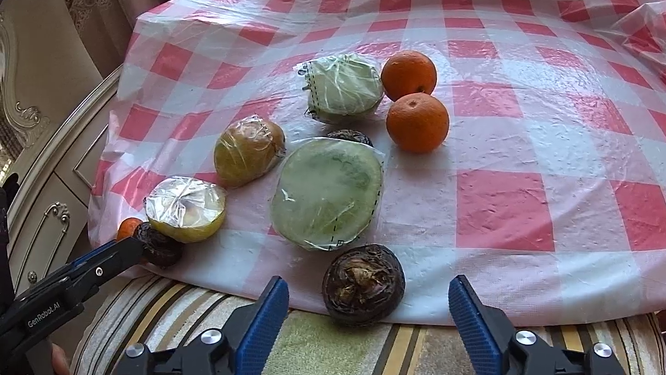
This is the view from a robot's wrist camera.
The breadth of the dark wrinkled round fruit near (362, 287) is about 4 cm.
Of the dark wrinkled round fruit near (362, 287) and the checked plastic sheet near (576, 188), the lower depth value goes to the dark wrinkled round fruit.
